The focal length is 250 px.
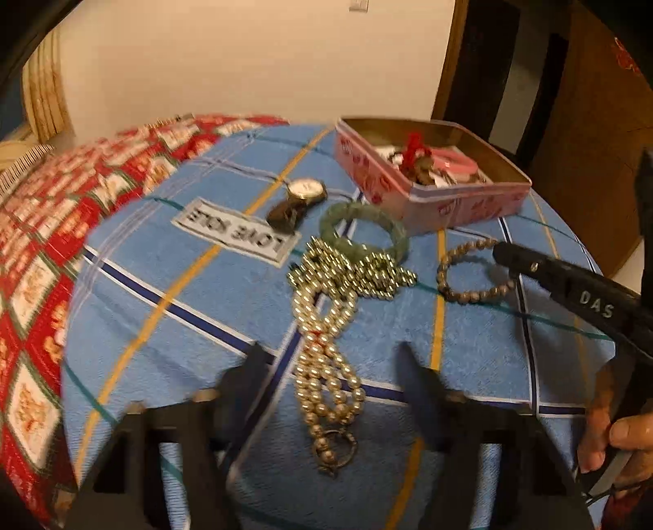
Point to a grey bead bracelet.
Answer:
(474,271)

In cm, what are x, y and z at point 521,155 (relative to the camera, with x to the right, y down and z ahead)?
(242.0, -157.9, 216.2)

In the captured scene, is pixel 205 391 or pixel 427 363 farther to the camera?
pixel 427 363

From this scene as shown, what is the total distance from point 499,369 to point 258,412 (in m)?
0.146

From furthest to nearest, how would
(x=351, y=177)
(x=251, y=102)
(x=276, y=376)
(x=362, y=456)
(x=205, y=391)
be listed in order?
(x=251, y=102) > (x=351, y=177) > (x=276, y=376) > (x=362, y=456) > (x=205, y=391)

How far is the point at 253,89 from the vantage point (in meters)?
1.050

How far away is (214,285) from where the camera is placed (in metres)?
0.148

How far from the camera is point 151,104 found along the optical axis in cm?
108.1

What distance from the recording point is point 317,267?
0.524 feet

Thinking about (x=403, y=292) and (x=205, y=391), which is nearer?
(x=205, y=391)

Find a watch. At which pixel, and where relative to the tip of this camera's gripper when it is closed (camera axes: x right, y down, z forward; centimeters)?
(300, 200), offset (-2.3, -10.1, 6.8)

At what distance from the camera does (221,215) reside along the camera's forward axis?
188 mm

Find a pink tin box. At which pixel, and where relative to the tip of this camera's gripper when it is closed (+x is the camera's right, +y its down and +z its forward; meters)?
(469,202), offset (0.126, -0.105, 0.060)

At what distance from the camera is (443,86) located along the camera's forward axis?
2.878 ft

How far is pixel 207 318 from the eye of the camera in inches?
5.20

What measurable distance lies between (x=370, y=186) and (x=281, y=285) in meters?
0.125

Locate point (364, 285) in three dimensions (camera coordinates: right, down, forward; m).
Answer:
(0.022, 0.003, 0.155)

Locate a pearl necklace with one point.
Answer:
[331, 347]

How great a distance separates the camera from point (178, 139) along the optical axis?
311 millimetres

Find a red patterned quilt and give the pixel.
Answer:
(49,253)

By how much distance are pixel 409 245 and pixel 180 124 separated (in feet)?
1.712

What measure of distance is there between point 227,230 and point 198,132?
296mm

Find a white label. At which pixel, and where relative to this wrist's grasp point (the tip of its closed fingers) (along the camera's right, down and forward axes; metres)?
(237, 232), offset (-0.070, -0.071, 0.050)
